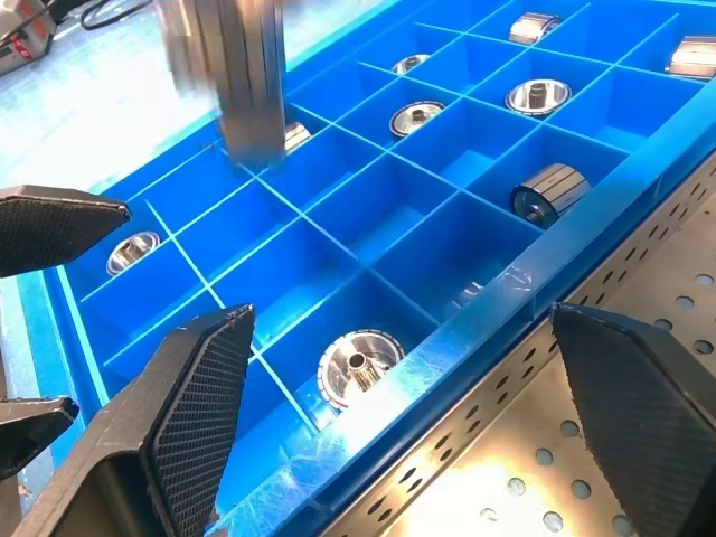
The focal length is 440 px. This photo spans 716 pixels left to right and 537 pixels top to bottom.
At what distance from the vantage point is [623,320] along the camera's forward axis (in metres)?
0.081

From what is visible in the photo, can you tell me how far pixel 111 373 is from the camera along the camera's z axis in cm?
19.0

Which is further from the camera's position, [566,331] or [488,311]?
[488,311]

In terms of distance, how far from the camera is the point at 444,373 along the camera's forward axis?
0.428 ft

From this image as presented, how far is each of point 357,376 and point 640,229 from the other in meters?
0.121

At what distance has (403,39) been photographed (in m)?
0.323

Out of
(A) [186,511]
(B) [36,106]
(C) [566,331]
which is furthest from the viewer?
(B) [36,106]

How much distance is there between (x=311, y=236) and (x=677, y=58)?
0.700 ft

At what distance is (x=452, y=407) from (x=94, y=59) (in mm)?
695

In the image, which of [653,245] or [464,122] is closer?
[653,245]

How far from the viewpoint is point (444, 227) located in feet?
0.665

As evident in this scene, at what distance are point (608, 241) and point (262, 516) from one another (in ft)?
0.475

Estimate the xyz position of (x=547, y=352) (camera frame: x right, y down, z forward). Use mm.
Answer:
(77, 33, 175)

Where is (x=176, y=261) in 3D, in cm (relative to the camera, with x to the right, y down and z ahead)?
(-9.5, -0.4, 23.9)

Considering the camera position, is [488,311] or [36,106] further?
[36,106]

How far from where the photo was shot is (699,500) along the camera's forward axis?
6.1cm

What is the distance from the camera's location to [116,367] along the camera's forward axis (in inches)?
7.53

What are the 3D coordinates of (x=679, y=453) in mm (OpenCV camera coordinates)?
(46, 26, 63)

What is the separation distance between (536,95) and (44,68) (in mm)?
721

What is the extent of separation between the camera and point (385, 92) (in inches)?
10.93

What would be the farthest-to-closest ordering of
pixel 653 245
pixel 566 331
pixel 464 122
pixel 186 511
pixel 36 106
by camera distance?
pixel 36 106, pixel 464 122, pixel 653 245, pixel 566 331, pixel 186 511

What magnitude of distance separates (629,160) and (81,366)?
23.4cm

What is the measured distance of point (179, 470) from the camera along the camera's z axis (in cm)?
6.3
